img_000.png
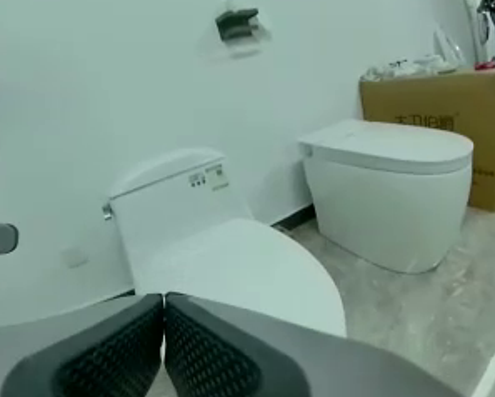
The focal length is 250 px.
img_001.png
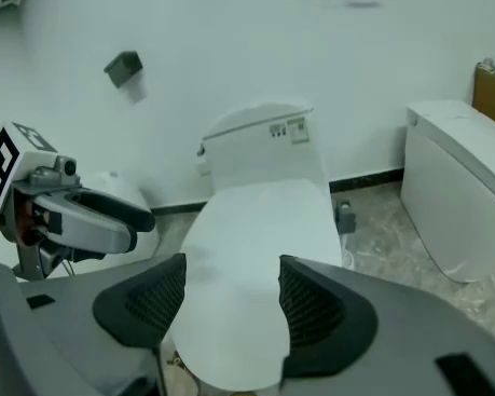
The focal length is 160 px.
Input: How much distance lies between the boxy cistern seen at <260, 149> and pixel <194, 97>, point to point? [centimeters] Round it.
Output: ~49 cm.
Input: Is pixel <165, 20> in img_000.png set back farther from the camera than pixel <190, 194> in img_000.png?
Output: Yes.
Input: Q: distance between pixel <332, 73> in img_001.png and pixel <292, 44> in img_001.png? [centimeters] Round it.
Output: ~21 cm.
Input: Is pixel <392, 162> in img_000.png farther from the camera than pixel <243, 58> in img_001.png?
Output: Yes.
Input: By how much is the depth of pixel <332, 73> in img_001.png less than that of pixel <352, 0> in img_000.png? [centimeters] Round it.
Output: 82 cm.
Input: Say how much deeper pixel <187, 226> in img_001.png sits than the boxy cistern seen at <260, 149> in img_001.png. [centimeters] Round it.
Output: ~67 cm.
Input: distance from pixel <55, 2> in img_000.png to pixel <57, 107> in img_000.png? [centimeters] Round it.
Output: ~42 cm.
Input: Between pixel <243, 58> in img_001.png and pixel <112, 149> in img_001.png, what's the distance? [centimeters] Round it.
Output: ~112 cm.
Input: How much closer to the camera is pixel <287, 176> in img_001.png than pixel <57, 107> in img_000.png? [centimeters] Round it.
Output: 17 cm.
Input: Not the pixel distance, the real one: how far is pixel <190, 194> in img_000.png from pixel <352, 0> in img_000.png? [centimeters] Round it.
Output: ~164 cm.
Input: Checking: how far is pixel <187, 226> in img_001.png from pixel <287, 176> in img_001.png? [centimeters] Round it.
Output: ~91 cm.
